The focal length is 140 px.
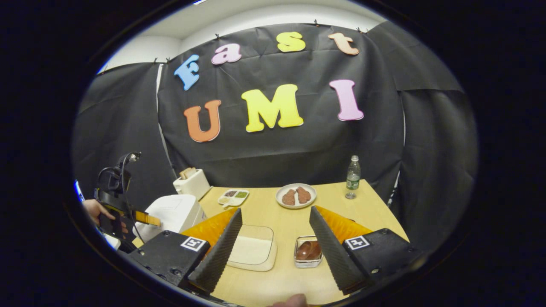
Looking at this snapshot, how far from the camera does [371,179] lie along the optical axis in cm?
76.2

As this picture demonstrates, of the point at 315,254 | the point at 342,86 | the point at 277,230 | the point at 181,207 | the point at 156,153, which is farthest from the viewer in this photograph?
the point at 156,153

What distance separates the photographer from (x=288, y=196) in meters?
0.651

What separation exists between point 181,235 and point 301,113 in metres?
0.808

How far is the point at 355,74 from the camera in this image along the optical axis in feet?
2.013

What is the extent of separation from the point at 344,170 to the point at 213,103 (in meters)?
1.000

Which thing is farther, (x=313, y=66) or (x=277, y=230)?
(x=313, y=66)

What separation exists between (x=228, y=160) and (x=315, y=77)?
0.833 metres

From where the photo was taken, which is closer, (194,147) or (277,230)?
(277,230)

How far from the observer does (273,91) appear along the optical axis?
29.65 inches

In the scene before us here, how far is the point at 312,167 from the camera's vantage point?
81.3 centimetres

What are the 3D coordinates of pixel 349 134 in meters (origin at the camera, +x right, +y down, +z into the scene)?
(0.456, -0.145, 0.724)

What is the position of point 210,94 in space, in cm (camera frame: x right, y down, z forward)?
(-43.9, -49.3, 79.0)

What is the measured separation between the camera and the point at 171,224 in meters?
0.260

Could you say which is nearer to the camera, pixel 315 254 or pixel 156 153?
pixel 315 254

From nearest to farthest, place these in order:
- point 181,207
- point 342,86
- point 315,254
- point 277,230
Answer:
1. point 315,254
2. point 181,207
3. point 277,230
4. point 342,86

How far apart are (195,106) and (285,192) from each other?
2.927 feet

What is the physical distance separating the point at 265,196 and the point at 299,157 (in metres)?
0.327

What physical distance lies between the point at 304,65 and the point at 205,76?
0.700 meters

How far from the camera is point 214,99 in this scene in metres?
0.800

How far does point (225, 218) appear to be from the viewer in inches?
4.52

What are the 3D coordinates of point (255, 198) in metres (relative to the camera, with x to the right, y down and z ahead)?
(-0.098, 0.256, 0.693)

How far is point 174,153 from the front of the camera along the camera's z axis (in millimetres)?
902
